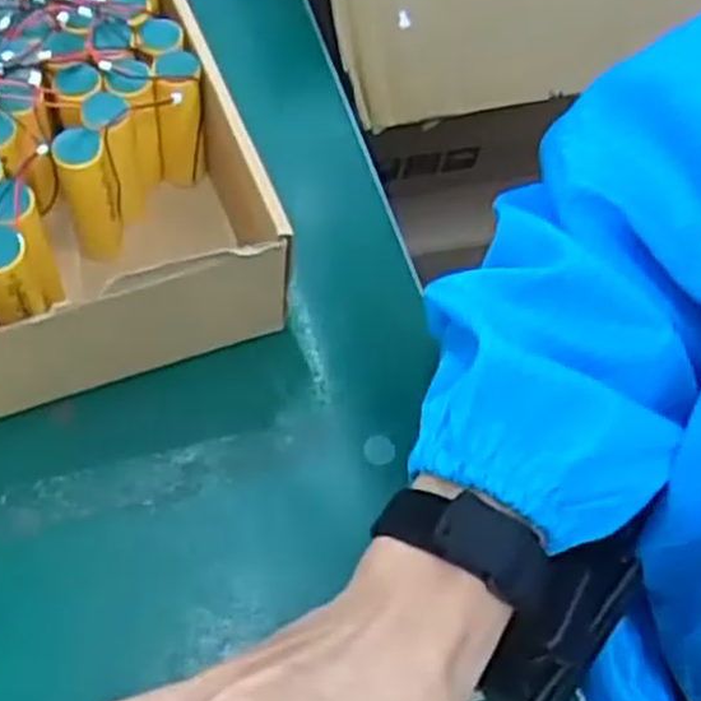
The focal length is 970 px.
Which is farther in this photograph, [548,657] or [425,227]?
[425,227]

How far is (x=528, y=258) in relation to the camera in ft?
1.22

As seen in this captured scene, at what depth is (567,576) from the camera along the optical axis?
35.4 cm

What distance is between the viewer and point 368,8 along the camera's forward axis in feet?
2.07

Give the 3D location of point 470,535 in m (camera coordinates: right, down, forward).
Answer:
(0.039, 0.061, 0.331)

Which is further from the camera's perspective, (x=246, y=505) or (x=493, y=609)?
(x=246, y=505)

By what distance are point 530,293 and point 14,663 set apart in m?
0.24

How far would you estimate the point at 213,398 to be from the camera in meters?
0.43

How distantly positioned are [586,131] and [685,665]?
0.21 meters

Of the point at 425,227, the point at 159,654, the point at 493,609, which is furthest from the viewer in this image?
the point at 425,227

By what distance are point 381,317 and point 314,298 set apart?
3.6 centimetres

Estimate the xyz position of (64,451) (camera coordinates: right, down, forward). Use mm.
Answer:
(-123, 43, 408)

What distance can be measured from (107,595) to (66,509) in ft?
0.13

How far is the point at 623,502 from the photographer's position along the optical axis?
1.144 feet

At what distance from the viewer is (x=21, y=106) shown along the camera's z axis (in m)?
0.41

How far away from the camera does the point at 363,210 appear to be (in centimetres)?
49.9

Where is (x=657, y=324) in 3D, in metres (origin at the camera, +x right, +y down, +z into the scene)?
(0.109, -0.010, 0.355)

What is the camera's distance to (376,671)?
31.1cm

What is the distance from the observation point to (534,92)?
0.54 m

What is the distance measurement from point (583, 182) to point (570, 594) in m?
0.15

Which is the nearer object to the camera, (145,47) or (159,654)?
(159,654)

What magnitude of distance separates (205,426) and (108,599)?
0.08 metres

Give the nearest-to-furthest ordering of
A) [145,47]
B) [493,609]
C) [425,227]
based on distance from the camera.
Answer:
1. [493,609]
2. [145,47]
3. [425,227]
